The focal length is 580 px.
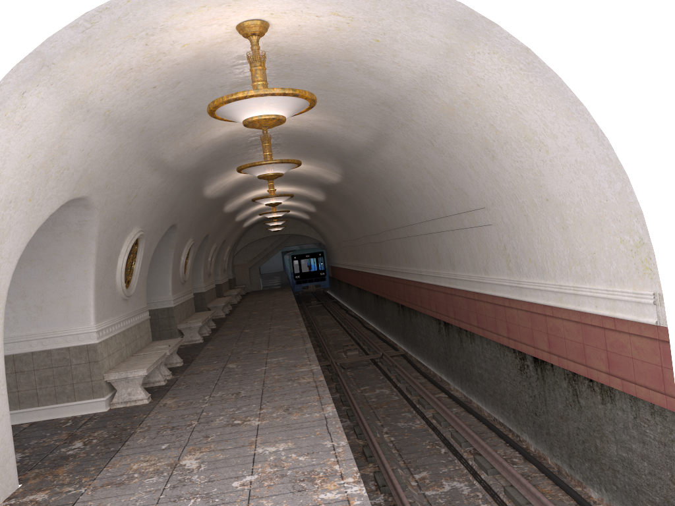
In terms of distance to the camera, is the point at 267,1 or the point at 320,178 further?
the point at 320,178

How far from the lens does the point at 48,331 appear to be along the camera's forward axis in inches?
323

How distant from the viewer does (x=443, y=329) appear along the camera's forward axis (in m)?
11.4

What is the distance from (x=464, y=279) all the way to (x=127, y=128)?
17.9ft

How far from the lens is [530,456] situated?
7187mm

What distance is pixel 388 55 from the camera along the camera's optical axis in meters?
5.81

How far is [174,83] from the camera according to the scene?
6218 mm

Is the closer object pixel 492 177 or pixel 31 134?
pixel 31 134

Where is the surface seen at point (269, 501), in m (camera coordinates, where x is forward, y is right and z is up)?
(4.53, -0.52, -1.92)

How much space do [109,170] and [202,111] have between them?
1.42m

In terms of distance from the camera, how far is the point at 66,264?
26.5 ft

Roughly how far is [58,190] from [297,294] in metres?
29.3

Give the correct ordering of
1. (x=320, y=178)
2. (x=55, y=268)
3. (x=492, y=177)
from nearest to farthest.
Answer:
(x=492, y=177) < (x=55, y=268) < (x=320, y=178)

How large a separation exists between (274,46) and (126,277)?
19.5 feet

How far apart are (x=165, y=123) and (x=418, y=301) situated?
285 inches

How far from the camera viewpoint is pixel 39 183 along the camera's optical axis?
18.3 ft

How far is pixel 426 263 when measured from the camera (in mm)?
11590

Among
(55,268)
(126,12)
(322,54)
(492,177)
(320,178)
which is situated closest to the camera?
(126,12)

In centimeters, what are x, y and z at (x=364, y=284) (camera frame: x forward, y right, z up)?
(2084, 98, -112)

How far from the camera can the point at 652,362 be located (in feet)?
15.6

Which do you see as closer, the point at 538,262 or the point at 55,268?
the point at 538,262

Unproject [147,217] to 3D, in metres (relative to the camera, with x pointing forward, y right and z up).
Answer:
(10.15, -3.30, 0.62)

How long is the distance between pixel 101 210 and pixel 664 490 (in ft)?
22.9
